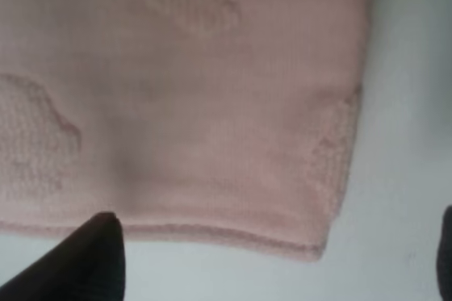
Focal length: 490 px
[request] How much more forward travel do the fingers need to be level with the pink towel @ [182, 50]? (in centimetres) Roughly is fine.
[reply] The forward distance from the fingertips along the tool axis to the pink towel @ [182, 50] is 2 cm.
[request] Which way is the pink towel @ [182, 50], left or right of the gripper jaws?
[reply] The pink towel @ [182, 50] lies to the gripper's left.
